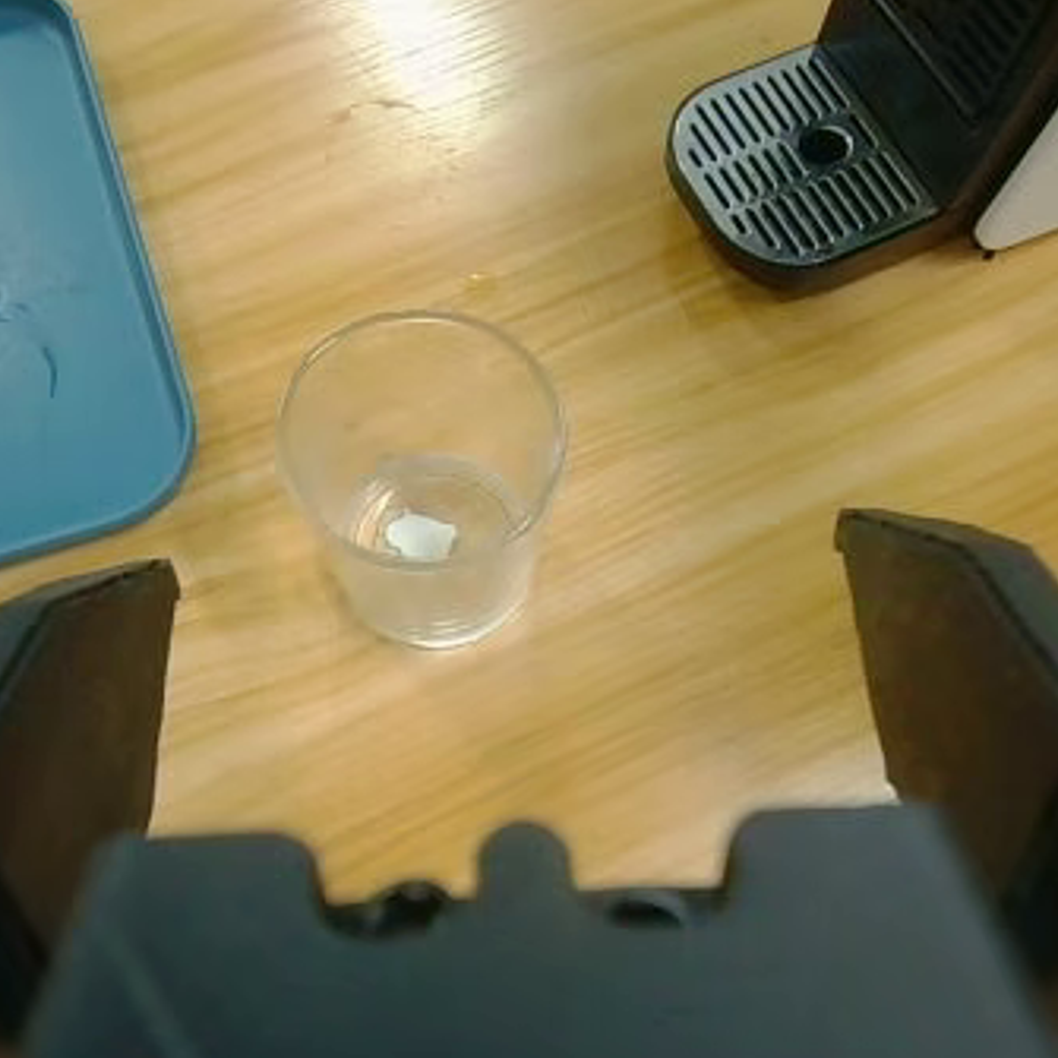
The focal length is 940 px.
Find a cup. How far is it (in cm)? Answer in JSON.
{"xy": [427, 475], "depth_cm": 31.3}
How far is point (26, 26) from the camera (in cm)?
36.2
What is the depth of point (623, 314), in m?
0.34
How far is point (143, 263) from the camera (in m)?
0.33
